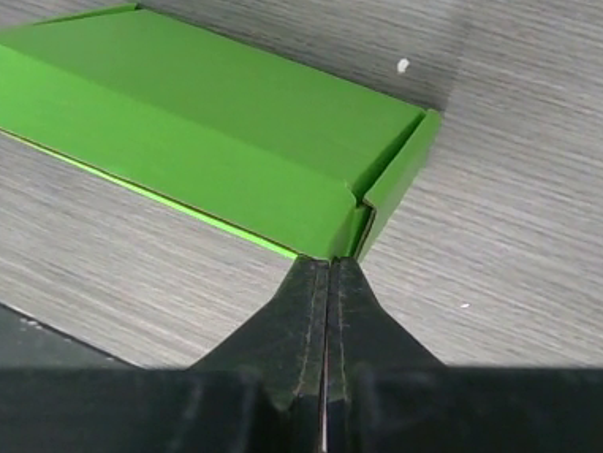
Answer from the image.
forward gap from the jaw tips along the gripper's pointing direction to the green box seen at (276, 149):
0.03 metres
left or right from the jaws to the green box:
left
